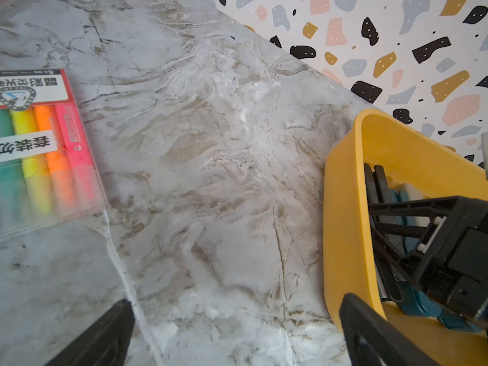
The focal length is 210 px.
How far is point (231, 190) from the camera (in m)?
0.220
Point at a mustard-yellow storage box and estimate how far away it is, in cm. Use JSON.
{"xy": [347, 223], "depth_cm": 18.5}
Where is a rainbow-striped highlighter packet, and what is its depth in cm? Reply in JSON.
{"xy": [15, 152], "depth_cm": 15.2}
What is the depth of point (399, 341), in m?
0.065
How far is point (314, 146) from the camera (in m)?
0.291
